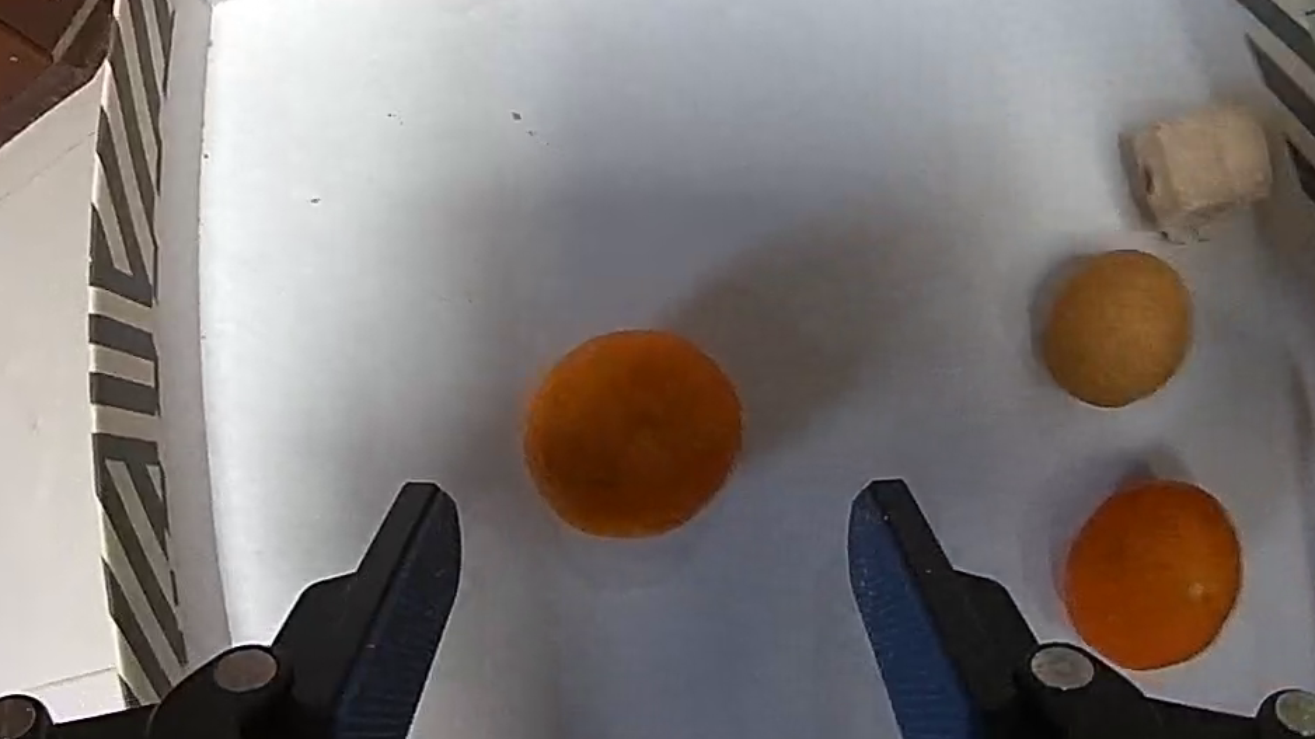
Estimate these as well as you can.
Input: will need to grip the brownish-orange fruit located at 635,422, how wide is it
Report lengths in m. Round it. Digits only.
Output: 0.03
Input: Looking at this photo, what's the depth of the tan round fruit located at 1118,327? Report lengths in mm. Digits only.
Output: 125
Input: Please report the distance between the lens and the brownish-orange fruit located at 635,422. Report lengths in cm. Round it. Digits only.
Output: 12
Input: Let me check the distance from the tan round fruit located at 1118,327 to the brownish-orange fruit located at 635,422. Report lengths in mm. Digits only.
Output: 78
